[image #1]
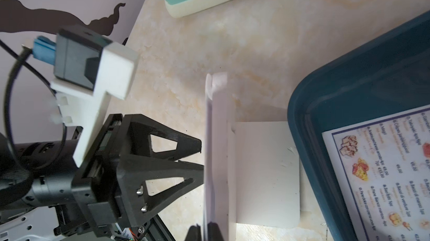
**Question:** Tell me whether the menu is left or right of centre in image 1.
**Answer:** right

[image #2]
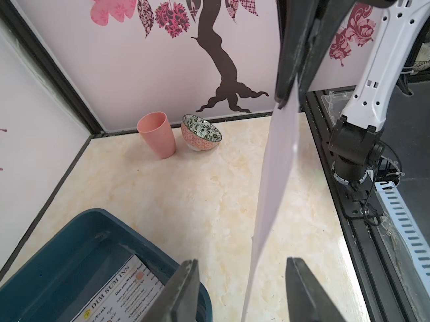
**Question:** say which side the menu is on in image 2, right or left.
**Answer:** left

